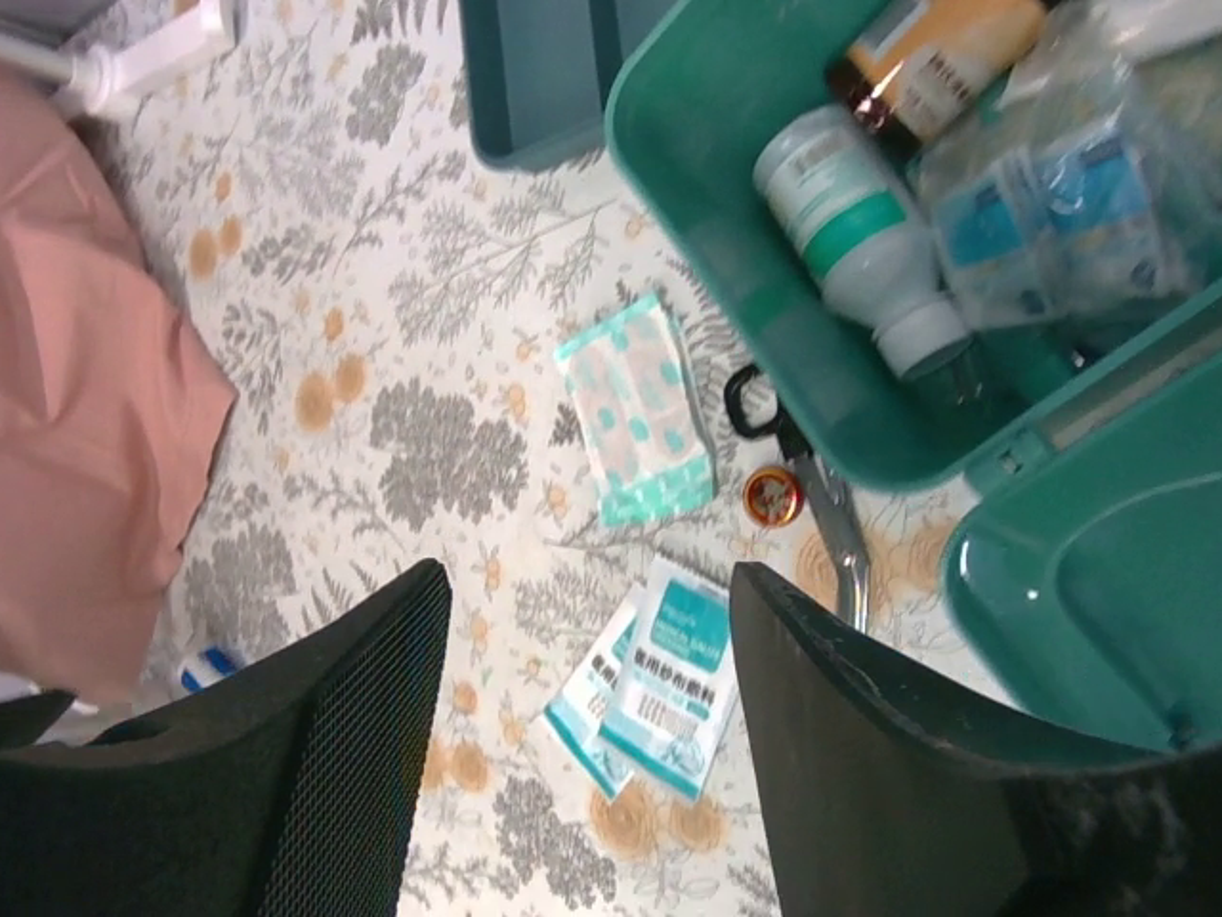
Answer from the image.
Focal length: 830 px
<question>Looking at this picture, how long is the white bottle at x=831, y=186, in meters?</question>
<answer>Around 0.103 m, longest side.</answer>
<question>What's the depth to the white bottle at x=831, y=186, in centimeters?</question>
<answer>Close to 29.2 cm.</answer>
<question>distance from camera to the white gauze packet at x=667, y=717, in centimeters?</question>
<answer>That's 38.6 cm.</answer>
